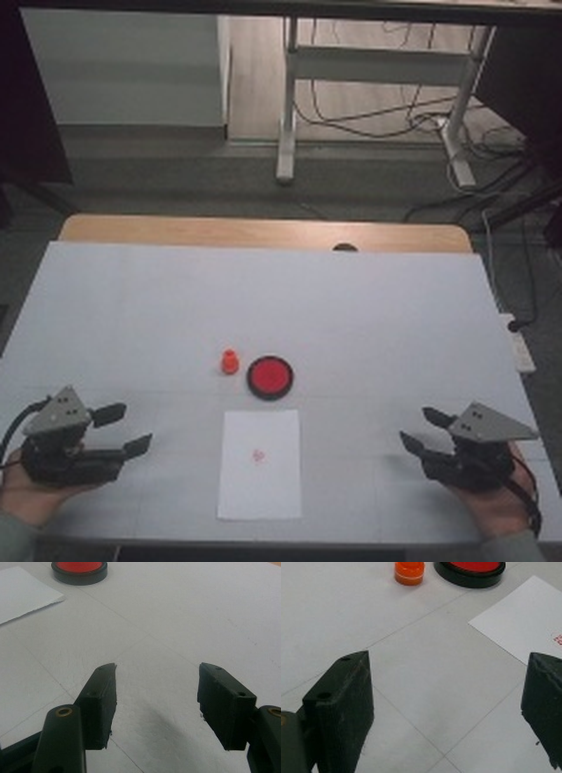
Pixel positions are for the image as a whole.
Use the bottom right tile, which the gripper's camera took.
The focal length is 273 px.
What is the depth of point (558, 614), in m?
0.24
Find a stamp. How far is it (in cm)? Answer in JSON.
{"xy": [409, 566], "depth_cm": 22.9}
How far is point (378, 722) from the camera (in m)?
0.16
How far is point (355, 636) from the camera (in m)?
0.20
